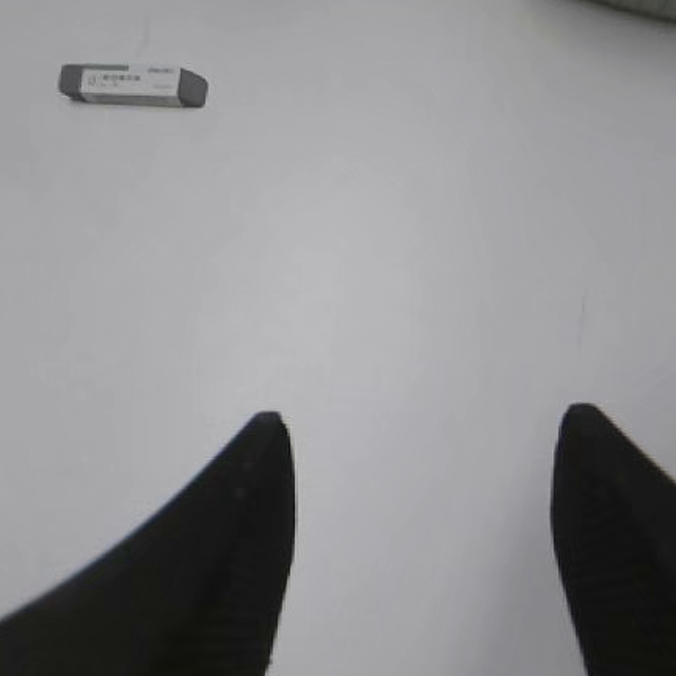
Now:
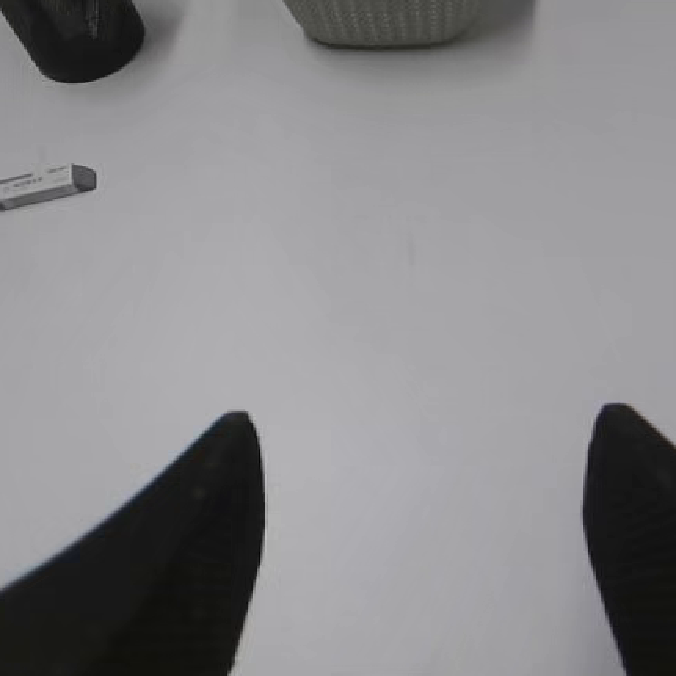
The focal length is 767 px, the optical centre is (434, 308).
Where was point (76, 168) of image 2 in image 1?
[185, 75]
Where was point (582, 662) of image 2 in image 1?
out of view
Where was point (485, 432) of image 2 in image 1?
hidden
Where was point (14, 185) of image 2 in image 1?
[103, 77]
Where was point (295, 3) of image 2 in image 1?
out of view
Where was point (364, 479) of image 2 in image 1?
[454, 628]
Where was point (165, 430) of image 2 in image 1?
hidden
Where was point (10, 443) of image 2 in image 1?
[42, 437]
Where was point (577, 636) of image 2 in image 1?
out of view
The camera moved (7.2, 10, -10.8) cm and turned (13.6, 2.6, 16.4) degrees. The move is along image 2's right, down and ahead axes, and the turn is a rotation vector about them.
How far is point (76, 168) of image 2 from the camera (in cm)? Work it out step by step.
Same point in image 1: (185, 75)
Lens distortion: small
With the camera's turn undone = (185, 75) rotated by (-13.6, -2.6, -16.4) degrees = (125, 341)
Parallax in y = 341 − 168 = 173 px
Pixels from centre = 341 − 308 = 33 px
Depth = (focal length × move down − pixels from centre × move ahead) ÷ parallax = (767 × 10 − 33 × (-10.8)) ÷ 173 = (7670 − (-356.4)) ÷ 173 = 8026.4 ÷ 173 = 46.4 cm
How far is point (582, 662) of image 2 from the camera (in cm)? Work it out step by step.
Same point in image 1: out of view, so can't triangulate
Estimated depth ≈ 32.0 cm
